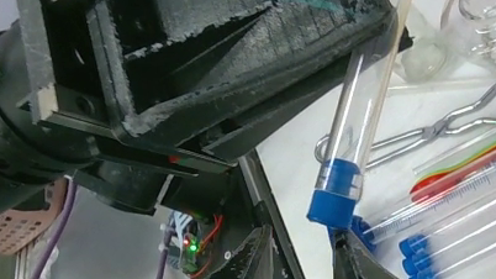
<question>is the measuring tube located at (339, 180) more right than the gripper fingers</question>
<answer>yes</answer>
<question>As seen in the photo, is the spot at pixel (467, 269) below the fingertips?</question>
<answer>yes</answer>
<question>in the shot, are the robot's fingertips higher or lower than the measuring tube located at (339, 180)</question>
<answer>lower</answer>
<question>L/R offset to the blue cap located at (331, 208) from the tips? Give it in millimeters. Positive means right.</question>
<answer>+8</answer>
